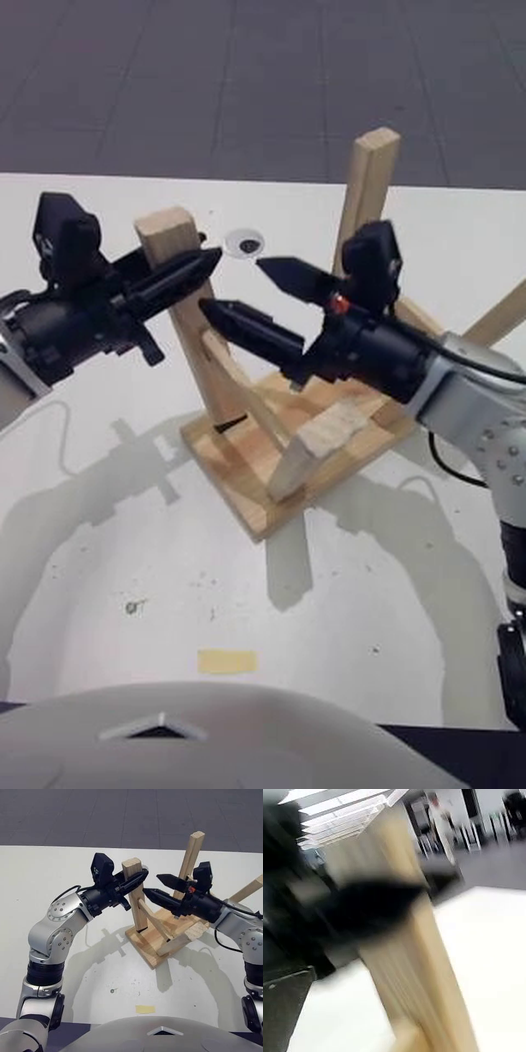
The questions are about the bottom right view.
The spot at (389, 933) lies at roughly 100mm from the camera.
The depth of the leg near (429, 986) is 110mm.
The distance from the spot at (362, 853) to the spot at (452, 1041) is 88mm.
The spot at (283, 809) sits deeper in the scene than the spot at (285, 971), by 57mm.
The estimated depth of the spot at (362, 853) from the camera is 102mm.
